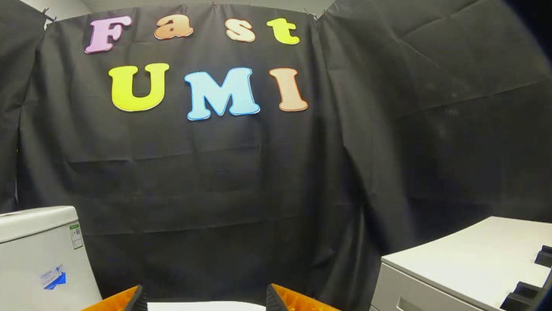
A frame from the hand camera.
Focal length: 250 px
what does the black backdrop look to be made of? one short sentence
It looks like it's made of fabric.
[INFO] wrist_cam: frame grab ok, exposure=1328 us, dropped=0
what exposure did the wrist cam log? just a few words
1328 us
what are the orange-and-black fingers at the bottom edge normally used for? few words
gripping and picking up objects
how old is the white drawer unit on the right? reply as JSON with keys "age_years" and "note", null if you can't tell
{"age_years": null, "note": "can't tell age from the photo"}
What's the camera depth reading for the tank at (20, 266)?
~21.7 cm
